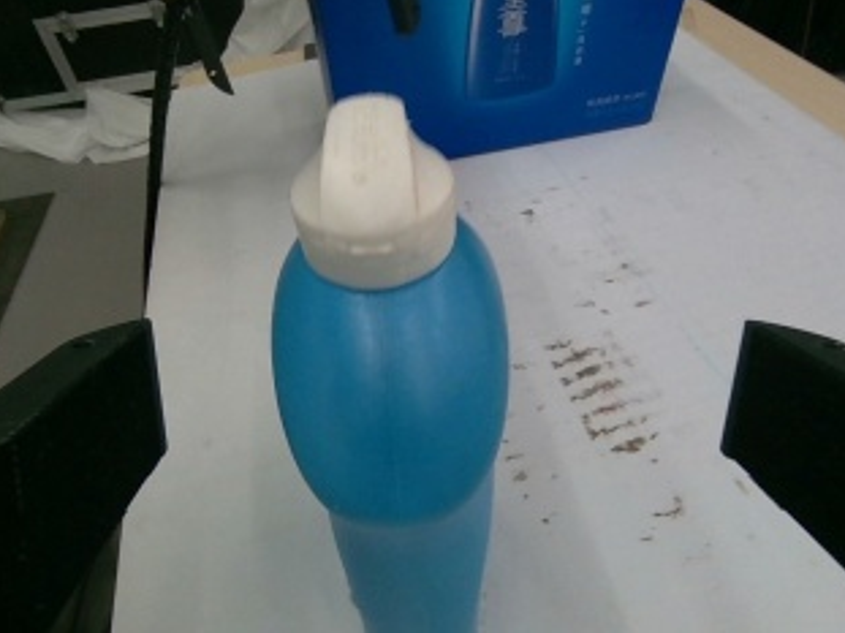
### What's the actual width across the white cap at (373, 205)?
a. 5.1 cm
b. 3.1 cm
b

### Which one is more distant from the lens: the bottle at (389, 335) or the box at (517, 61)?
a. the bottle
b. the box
b

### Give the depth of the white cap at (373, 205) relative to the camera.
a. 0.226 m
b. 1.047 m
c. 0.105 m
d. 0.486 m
c

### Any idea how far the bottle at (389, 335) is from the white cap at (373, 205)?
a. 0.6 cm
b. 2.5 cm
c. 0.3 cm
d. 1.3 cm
b

